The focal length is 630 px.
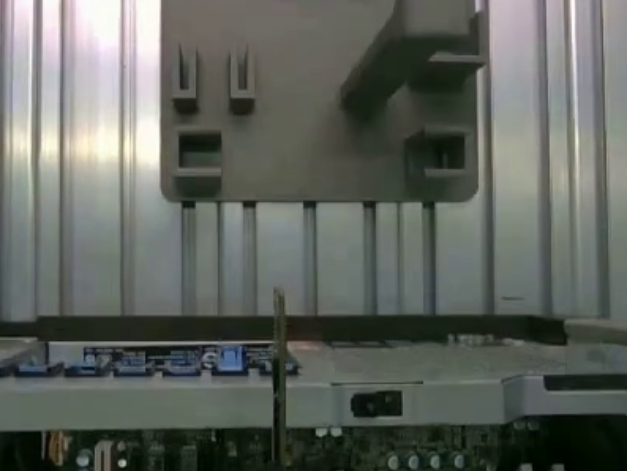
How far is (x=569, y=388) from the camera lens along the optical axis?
0.271m

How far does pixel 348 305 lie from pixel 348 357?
0.325 ft

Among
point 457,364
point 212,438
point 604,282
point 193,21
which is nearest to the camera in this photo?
point 457,364

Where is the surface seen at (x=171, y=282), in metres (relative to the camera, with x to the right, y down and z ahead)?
(-0.092, 0.030, 0.398)

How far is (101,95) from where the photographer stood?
0.399 meters

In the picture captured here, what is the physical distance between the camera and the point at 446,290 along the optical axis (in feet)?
1.392

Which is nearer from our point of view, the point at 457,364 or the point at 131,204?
the point at 457,364

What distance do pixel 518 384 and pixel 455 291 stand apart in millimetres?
166

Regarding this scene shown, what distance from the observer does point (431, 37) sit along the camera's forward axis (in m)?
0.282

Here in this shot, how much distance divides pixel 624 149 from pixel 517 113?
0.257ft

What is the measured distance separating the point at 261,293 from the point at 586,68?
269mm

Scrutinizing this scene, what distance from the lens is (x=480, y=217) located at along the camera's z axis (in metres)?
0.431

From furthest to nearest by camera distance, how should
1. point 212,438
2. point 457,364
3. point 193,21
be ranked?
point 193,21 > point 212,438 > point 457,364

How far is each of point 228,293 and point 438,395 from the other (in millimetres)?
190

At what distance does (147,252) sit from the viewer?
0.397 meters

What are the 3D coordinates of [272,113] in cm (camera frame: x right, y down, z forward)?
(-2.7, -7.9, 40.8)

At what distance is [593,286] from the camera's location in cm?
44.0

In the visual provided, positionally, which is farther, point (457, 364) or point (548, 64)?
point (548, 64)

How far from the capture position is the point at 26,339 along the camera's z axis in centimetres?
36.9

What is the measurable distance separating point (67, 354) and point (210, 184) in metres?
0.139

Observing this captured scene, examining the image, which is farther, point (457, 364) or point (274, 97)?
point (274, 97)

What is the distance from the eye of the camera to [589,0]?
45.3cm

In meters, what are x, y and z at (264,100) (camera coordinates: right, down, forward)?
(-0.032, -0.087, 0.408)
